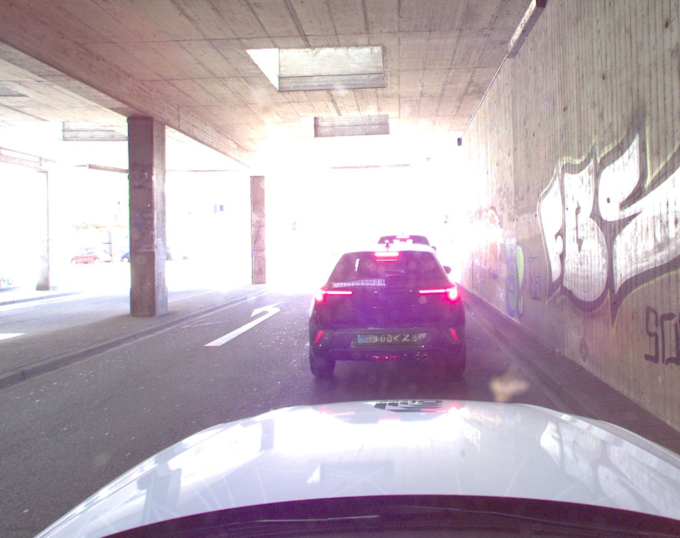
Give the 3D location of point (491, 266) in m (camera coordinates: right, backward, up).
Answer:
(3.49, -9.10, 0.06)

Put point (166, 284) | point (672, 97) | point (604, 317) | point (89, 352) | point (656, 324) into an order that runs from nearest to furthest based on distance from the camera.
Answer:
point (672, 97)
point (656, 324)
point (604, 317)
point (89, 352)
point (166, 284)

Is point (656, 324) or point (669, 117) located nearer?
point (669, 117)

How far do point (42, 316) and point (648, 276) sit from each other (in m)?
12.1

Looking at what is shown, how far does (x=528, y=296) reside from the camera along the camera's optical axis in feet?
21.0

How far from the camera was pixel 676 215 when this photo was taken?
270 cm

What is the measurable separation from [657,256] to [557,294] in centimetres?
221

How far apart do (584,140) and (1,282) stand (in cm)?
2051

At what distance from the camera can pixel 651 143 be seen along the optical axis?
116 inches

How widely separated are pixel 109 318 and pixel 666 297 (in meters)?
9.52

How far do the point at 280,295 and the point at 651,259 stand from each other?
1109 cm

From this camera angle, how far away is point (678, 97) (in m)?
2.62

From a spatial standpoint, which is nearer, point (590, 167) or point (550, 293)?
point (590, 167)

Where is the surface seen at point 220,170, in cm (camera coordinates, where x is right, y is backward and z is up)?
(-487, -1843, 416)

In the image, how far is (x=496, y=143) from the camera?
817cm

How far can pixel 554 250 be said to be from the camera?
5.17 m

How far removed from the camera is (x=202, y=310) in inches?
393

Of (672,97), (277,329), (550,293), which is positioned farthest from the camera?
(277,329)

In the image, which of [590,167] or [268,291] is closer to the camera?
[590,167]

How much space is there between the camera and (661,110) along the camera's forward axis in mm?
2812

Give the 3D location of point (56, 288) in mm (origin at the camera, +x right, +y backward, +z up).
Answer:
(-10521, -17831, -643)

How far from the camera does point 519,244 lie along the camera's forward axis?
6.79m

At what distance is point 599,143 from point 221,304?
9.29m
